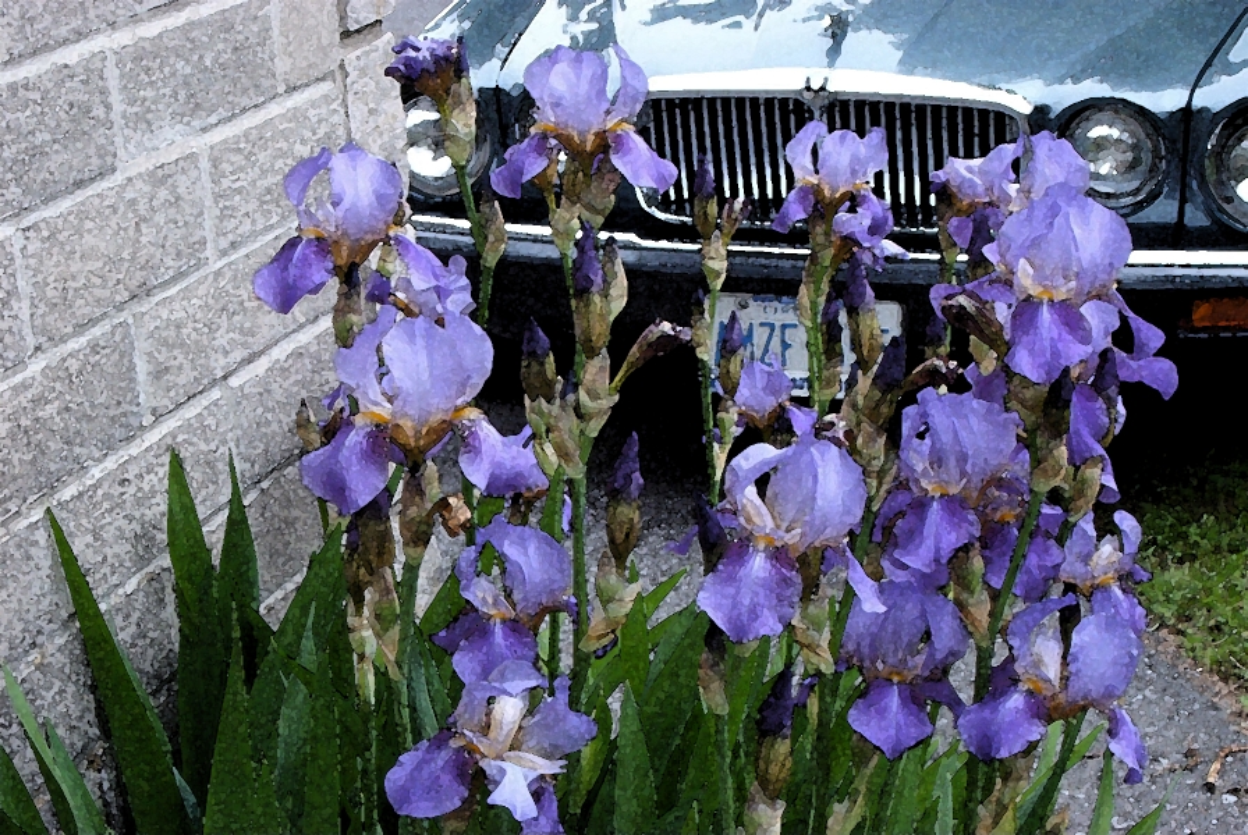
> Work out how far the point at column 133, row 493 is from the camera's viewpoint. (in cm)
268.9 cm.
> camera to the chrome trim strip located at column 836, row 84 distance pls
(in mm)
3698 mm.
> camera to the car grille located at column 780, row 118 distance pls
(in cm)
379.4 cm.
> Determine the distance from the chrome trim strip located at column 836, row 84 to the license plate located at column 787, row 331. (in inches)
17.2 in.
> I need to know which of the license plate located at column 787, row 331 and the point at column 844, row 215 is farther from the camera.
The license plate located at column 787, row 331.
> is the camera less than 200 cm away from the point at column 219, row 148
Nope.
